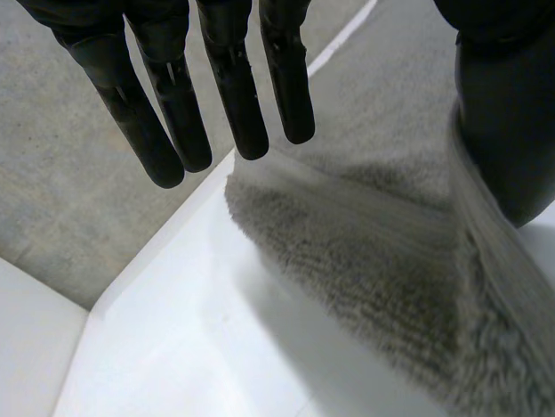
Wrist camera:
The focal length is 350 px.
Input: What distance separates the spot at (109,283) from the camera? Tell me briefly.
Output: Its depth is about 0.609m.
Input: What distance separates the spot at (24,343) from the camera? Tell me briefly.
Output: Its depth is about 0.435m.
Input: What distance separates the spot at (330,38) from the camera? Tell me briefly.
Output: Its depth is about 0.678m.
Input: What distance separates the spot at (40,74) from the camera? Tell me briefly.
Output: Its depth is about 0.528m.
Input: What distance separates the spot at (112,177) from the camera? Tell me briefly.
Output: Its depth is about 0.586m.
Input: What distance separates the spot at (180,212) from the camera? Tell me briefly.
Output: Its depth is about 0.595m.
